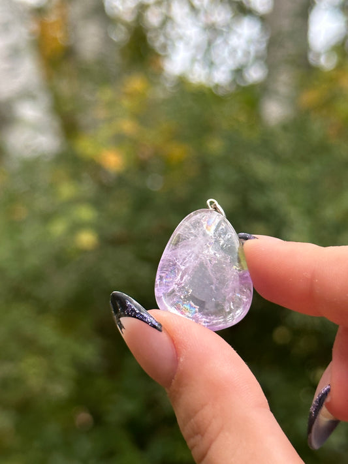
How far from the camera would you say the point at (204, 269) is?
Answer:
140 mm
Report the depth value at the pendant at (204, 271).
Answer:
140 mm
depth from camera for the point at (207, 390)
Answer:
125 mm
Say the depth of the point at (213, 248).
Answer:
142 mm
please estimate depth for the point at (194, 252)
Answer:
142 mm
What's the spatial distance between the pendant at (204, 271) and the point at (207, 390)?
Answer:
26 mm
